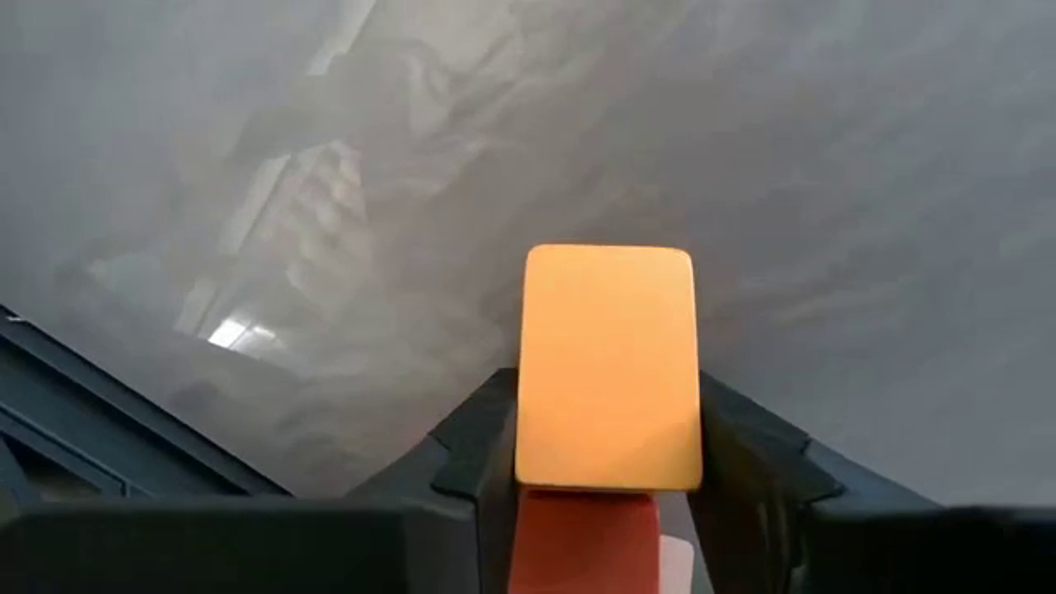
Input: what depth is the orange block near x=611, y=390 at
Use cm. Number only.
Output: 8.5
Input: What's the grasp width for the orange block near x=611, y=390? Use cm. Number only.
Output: 2.8
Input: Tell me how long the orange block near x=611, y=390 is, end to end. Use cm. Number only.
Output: 4.0
